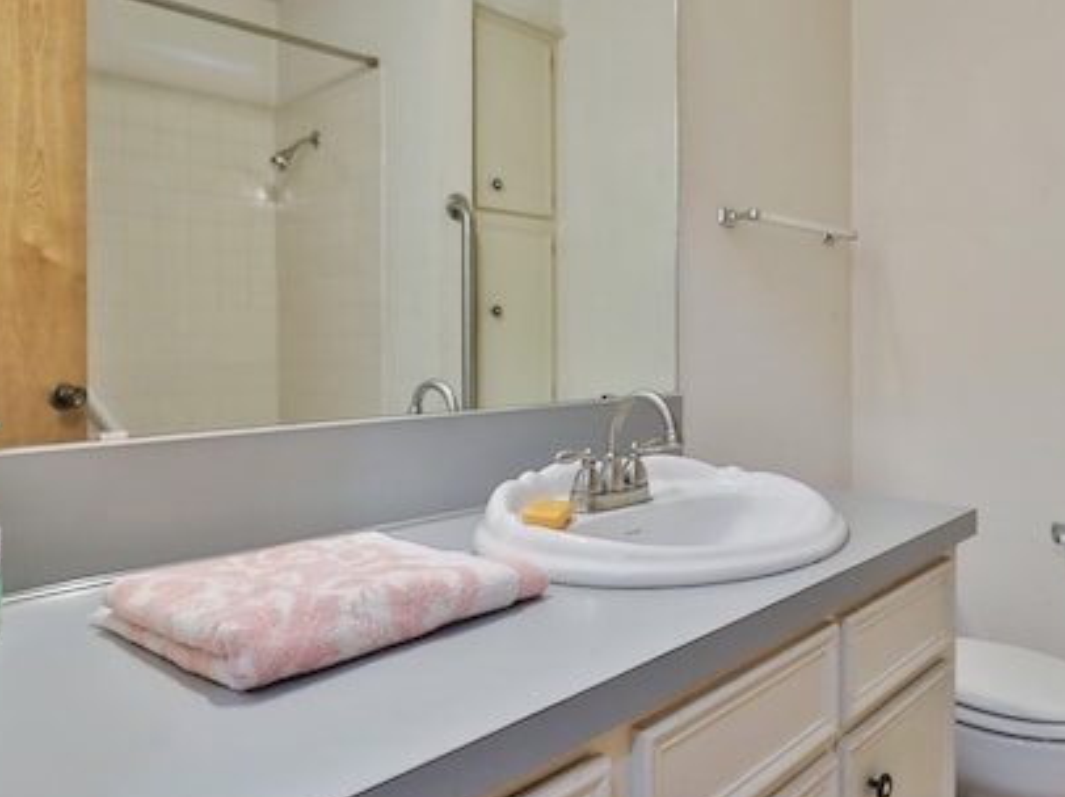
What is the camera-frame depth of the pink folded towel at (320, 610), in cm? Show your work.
Opposite edges: (125, 641), (530, 564)
Actual span across the view ≈ 35.4 cm
Span in pixels = √((530 - 125)² + (641 - 564)²) = 412 px
Focal length ≈ 810 px
Depth = focal length · actual span / span in pixels = 810 · 35.4 / 412 = 69.6 cm
